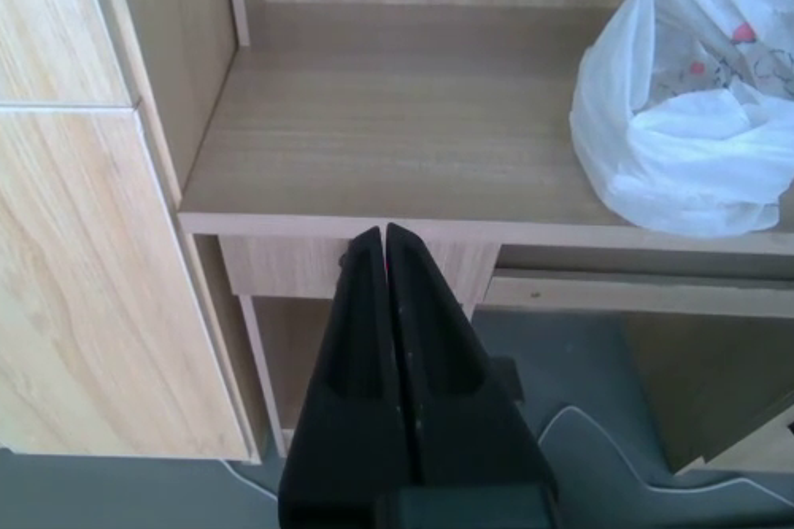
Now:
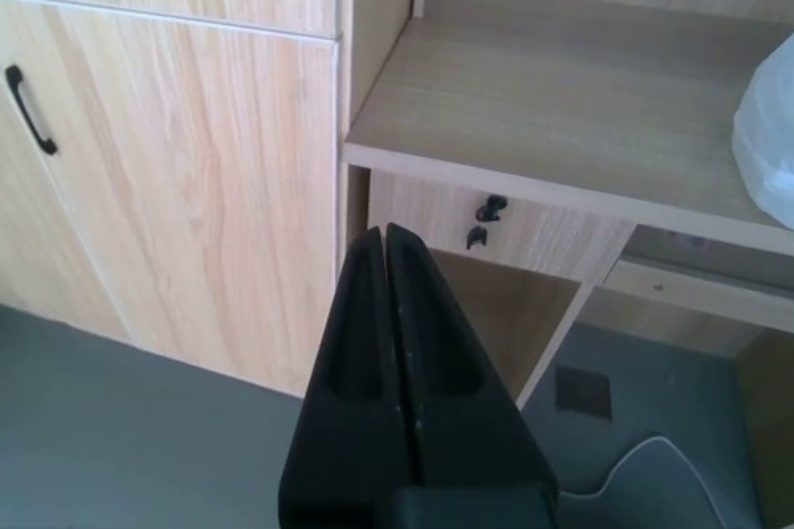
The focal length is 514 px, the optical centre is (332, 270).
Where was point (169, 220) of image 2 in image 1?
[3, 320]
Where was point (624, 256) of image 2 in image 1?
[497, 272]
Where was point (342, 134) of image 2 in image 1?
[173, 203]
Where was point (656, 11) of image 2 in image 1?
[485, 10]
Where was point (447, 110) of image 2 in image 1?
[290, 151]
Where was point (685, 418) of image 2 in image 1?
[587, 383]
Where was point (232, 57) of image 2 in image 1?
[17, 141]
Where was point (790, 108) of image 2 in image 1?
[615, 112]
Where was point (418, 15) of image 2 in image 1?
[245, 43]
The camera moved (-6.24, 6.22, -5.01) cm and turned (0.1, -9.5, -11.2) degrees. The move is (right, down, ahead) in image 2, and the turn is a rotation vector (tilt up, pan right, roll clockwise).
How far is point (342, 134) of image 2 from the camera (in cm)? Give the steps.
In image 1: (173, 203)
Lens distortion: small
Corrected for the turn = (173, 203) rotated by (-0.1, 9.5, 11.2) degrees = (277, 186)
Disparity in x = 277 - 342 = -65 px
Pixels from centre = 277 - 332 = -55 px
Depth = (focal length × move right - pixels from centre × move ahead) / disparity = (514 × (-6.24) - (-55) × (-5.01)) / (-65) = (-3207.36 - 275.55) / (-65) = -3482.91 / (-65) = 53.6 cm
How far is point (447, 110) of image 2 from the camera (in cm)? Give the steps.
In image 1: (290, 151)
Lens distortion: small
Corrected for the turn = (290, 151) rotated by (-0.1, 9.5, 11.2) degrees = (399, 154)
Disparity in x = 399 - 447 = -48 px
Pixels from centre = 399 - 332 = 67 px
Depth = (focal length × move right - pixels from centre × move ahead) / disparity = (514 × (-6.24) - 67 × (-5.01)) / (-48) = (-3207.36 - (-335.67)) / (-48) = -2871.69 / (-48) = 59.8 cm
